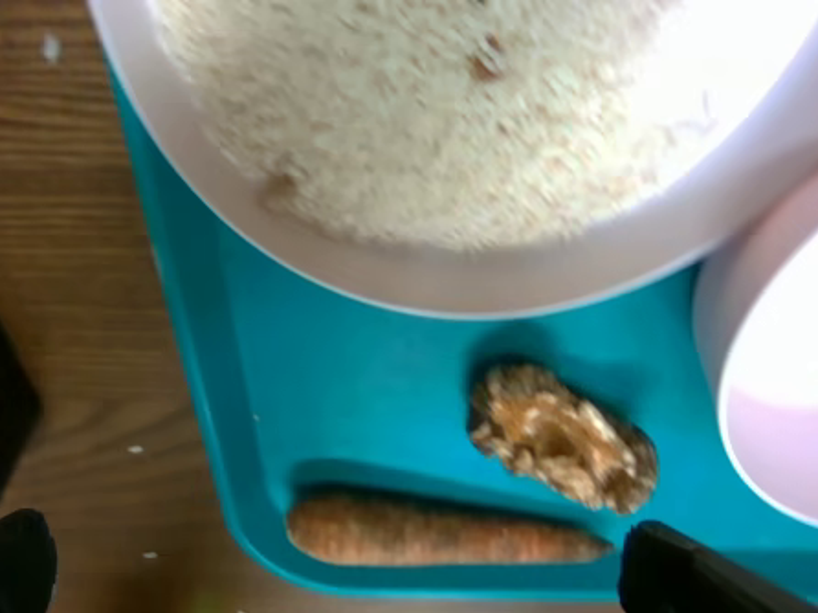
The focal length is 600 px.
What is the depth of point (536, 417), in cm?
19.6
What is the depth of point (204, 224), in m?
0.186
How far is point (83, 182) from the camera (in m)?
0.187
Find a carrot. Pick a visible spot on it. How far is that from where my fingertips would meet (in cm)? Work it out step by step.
Where the fingertips would meet: pixel (332, 543), depth ≈ 9.5 cm
Carrot: pixel (364, 529), depth ≈ 23.0 cm
Ahead = object depth − fingertip depth = 23.0 − 9.5 = 13.5 cm
Right of the fingertips ≈ 1.1 cm
Down from the fingertips ≈ 4.3 cm
Total distance = √(ahead² + right² + down²) = √(13.5² + 1.1² + 4.3²) = 14.2 cm
